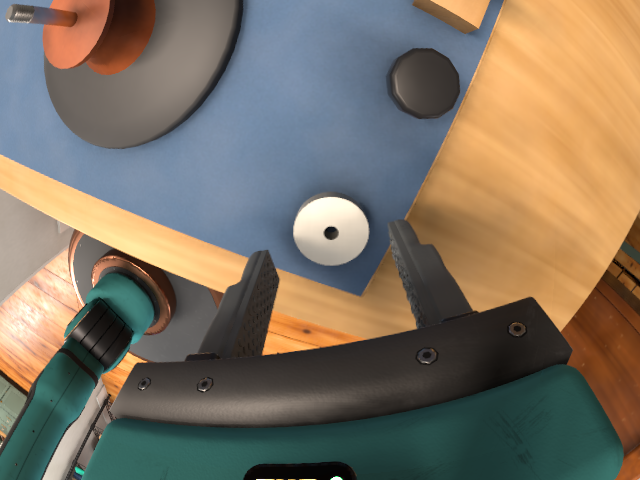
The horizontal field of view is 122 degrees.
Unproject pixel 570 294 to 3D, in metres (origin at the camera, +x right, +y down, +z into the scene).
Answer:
(0.248, 0.054, 0.220)

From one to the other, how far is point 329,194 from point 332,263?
0.043 meters

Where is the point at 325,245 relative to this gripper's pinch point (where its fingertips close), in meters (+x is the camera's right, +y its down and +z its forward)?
(-0.002, -0.003, 0.025)

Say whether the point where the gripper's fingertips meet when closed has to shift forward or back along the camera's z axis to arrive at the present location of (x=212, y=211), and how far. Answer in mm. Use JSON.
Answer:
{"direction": "forward", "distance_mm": 28}

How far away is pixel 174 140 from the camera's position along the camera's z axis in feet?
0.525

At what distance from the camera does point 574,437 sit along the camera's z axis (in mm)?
27

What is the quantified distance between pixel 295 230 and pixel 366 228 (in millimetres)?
41

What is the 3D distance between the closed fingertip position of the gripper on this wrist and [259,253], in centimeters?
3.6

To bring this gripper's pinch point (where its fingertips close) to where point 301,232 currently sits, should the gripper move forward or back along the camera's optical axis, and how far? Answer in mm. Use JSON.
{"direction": "forward", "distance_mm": 22}

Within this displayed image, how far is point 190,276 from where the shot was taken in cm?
21.8

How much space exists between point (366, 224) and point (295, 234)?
0.042 metres

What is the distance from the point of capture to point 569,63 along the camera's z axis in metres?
0.133

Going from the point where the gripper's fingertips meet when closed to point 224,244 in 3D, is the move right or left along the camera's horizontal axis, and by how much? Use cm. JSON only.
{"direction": "left", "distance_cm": 6.9}

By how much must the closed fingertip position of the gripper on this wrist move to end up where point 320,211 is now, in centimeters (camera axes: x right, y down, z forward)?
(-0.5, -2.2, 1.6)

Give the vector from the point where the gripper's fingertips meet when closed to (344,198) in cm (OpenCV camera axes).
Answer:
(0.8, -3.0, 1.3)

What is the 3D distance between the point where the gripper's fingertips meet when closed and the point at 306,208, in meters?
0.031

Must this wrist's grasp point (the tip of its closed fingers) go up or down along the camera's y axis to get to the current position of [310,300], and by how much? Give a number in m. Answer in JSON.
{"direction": "down", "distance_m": 0.039}

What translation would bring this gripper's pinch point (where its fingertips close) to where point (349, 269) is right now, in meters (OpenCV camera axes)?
(0.014, 0.013, 0.044)

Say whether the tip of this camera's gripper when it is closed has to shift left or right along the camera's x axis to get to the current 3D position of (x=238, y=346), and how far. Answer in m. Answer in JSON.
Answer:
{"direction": "left", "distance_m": 0.033}

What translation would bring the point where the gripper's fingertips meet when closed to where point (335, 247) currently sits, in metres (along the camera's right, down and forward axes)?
(0.004, -0.002, 0.026)
